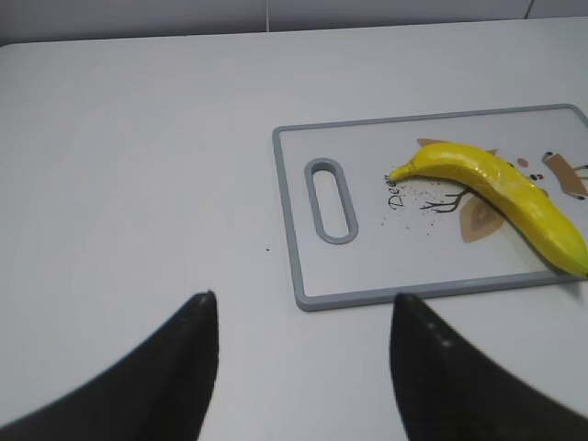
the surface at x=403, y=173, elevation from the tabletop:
0.6 in
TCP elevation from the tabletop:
8.8 in
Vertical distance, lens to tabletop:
13.3 in
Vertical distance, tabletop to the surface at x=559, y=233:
1.3 in
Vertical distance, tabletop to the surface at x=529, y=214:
1.1 in
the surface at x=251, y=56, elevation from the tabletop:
0.0 in
